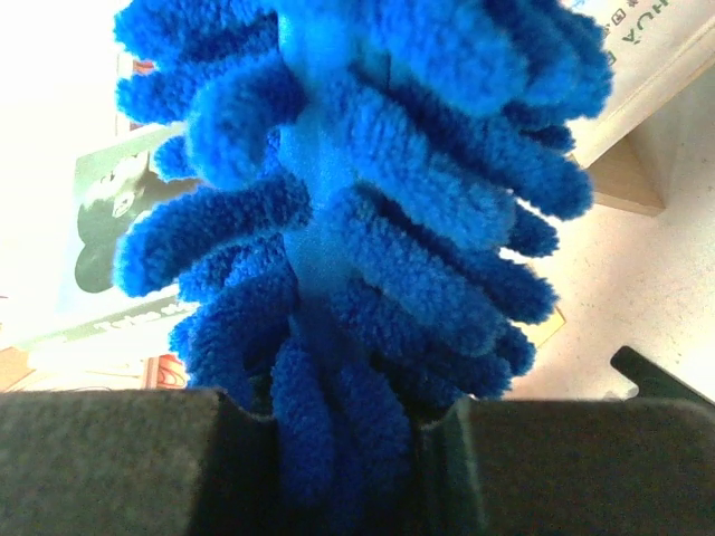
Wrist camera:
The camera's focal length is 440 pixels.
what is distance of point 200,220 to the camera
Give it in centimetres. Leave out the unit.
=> 7
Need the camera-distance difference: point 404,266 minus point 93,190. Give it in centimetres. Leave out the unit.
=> -30
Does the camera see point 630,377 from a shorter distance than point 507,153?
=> no
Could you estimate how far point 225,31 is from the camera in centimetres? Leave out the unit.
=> 8
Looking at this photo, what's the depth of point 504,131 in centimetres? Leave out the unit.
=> 8
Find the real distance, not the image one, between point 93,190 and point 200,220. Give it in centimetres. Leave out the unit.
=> 37
